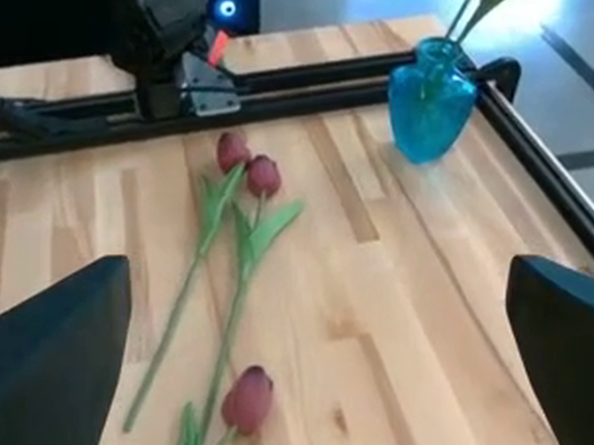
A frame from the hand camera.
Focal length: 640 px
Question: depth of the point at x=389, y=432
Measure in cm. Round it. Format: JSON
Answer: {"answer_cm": 48}

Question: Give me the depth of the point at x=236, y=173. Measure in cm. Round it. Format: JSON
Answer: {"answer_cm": 65}

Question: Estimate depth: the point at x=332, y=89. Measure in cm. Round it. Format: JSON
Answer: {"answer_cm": 76}

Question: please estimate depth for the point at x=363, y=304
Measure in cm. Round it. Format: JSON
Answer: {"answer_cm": 56}

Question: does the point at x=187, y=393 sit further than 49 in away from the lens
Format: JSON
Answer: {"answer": false}

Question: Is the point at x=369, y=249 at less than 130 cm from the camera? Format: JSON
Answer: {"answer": true}

